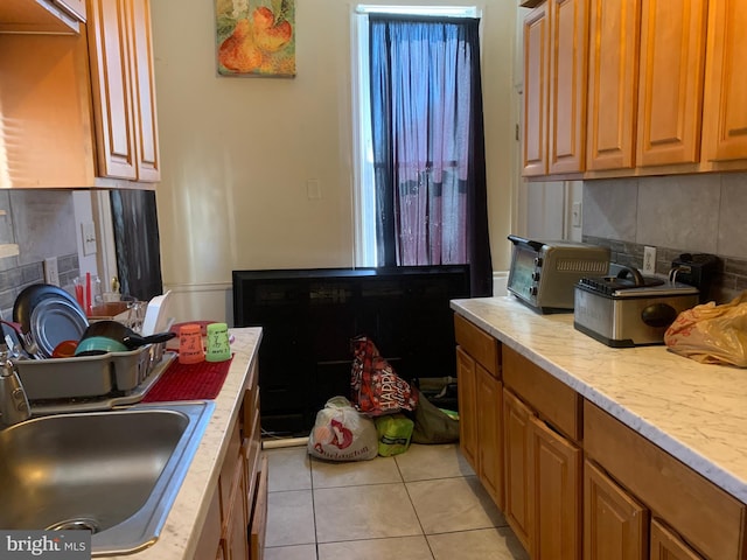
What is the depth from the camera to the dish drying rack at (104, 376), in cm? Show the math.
Opposite edges: (19, 376), (175, 359)
Real span across the view ~ 36.8 cm
Apparent span = sqrt((175 - 19)**2 + (376 - 359)**2) = 157 px
Focal length ~ 590 px
Distance = focal length * real span / apparent span = 590 * 36.8 / 157 = 138.3 cm
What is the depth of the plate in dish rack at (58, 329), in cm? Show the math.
Opposite edges: (32, 339), (82, 311)
Real span across the view ~ 16.5 cm
Apparent span = sqrt((82 - 32)**2 + (339 - 311)**2) = 57 px
Distance = focal length * real span / apparent span = 590 * 16.5 / 57 = 170.8 cm
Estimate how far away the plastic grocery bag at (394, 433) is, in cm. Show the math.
Opposite edges: (394, 414), (394, 456)
Real span across the view ~ 21.7 cm
Apparent span = 456 - 414 = 42 px
Distance = focal length * real span / apparent span = 590 * 21.7 / 42 = 304.8 cm
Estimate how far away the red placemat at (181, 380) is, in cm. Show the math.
Opposite edges: (141, 401), (231, 359)
Real span across the view ~ 27.1 cm
Apparent span = sqrt((231 - 141)**2 + (401 - 359)**2) = 99 px
Distance = focal length * real span / apparent span = 590 * 27.1 / 99 = 161.5 cm
